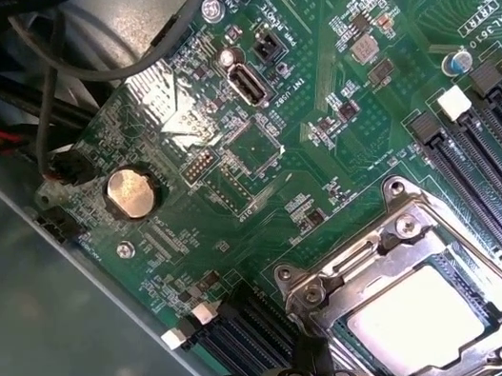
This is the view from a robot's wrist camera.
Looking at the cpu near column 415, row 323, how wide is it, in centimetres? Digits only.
4.2
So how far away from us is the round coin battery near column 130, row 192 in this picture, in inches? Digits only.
5.9
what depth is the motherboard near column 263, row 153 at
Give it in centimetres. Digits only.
14.2
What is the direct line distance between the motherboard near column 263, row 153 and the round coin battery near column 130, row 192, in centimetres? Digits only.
5.6
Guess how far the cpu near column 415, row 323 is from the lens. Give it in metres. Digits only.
0.149
